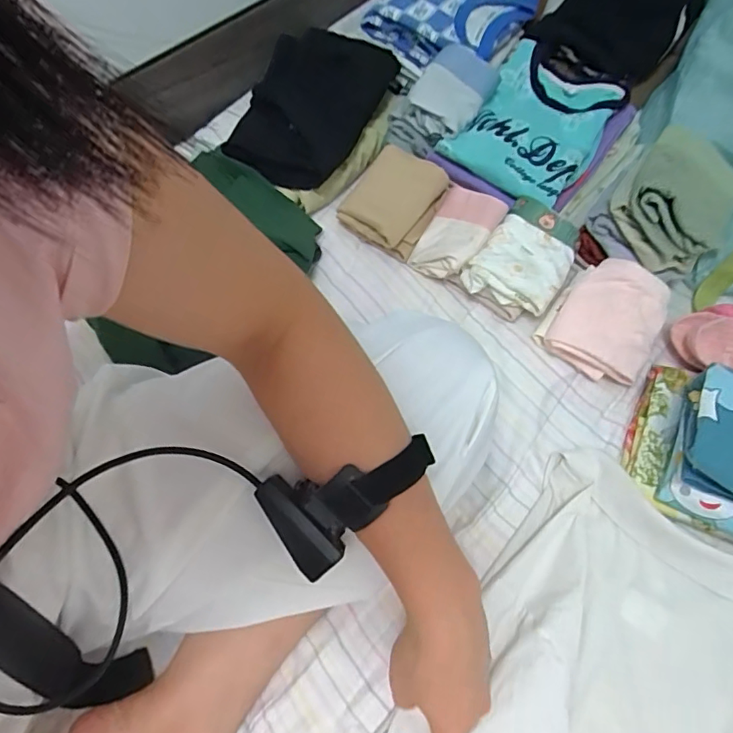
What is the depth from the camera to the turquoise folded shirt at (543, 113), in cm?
59.0
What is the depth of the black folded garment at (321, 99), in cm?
62.0
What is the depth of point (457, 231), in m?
0.527
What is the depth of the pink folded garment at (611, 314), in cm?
50.1
